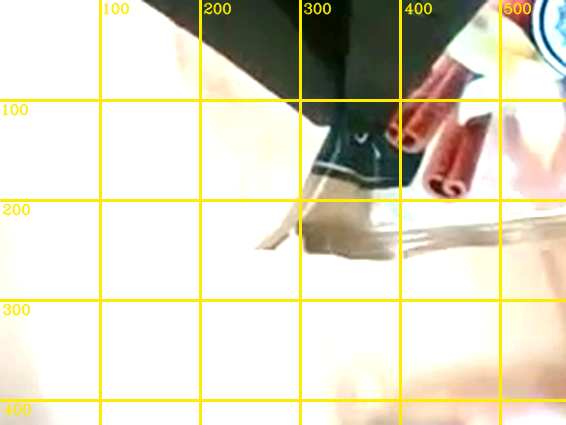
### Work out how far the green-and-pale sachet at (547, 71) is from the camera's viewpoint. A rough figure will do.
4 inches

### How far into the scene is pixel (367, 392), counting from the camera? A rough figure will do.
6 inches

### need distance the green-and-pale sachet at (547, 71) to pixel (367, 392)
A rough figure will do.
3 inches

